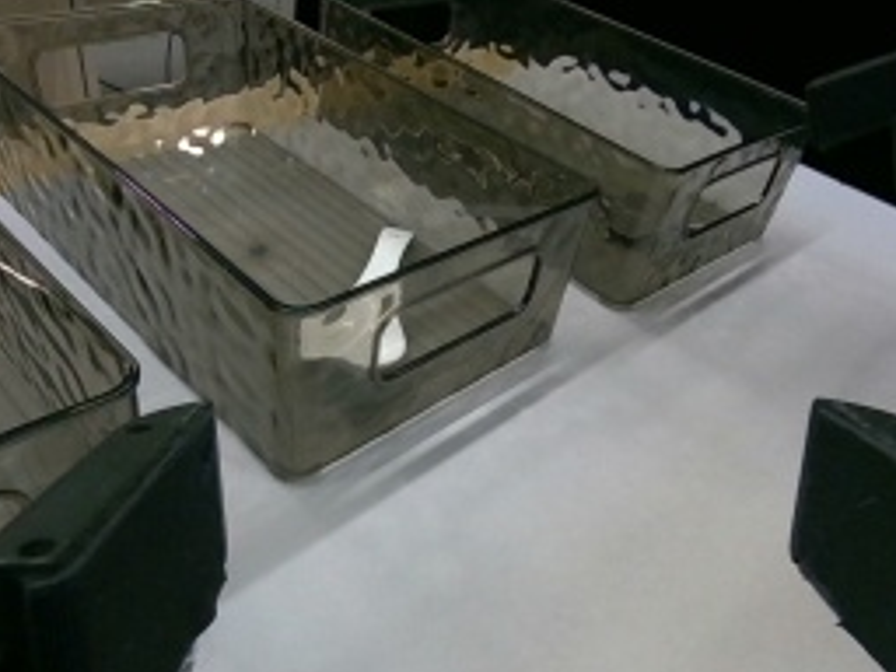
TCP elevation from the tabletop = 130 millimetres.
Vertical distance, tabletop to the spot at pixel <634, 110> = 33 millimetres.
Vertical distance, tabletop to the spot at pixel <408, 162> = 39 millimetres.
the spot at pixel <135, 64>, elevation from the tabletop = 45 millimetres.
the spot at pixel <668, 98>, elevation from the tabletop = 49 millimetres.
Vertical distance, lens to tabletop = 209 millimetres.
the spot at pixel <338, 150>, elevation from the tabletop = 21 millimetres.
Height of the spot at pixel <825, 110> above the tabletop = 118 millimetres.
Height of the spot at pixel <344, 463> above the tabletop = 0 millimetres.
